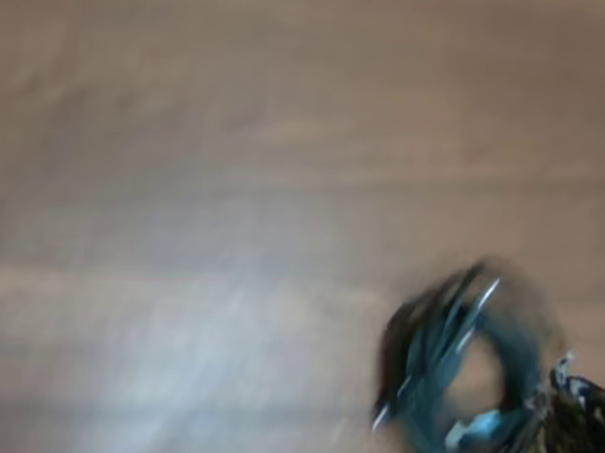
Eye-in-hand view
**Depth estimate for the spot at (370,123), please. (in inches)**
16.8 inches

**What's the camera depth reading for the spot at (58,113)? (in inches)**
13.6 inches

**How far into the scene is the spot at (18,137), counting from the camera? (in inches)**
13.1 inches

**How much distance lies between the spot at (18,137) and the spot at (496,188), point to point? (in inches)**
13.5 inches

